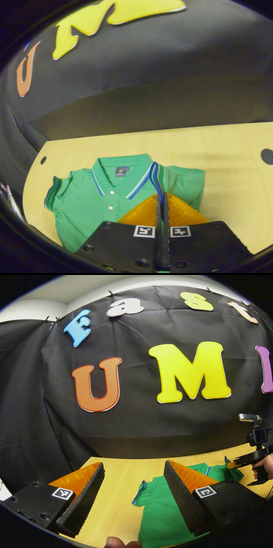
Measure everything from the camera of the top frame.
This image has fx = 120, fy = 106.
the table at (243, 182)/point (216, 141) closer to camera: The table at (243, 182).
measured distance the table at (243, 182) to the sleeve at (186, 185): 12.8 centimetres.
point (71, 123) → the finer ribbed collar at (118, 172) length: 26.9 centimetres.
